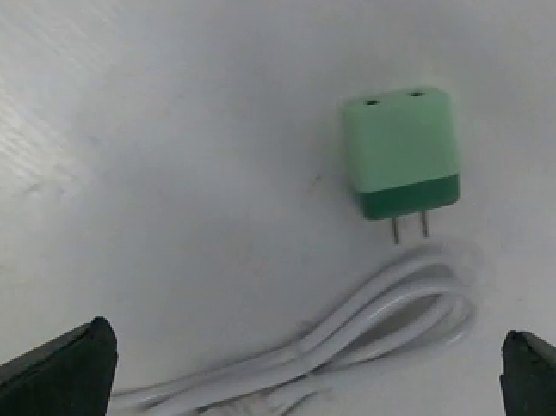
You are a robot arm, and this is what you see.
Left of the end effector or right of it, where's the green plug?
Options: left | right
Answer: right
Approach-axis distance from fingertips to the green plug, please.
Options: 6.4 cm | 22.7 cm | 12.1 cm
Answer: 12.1 cm
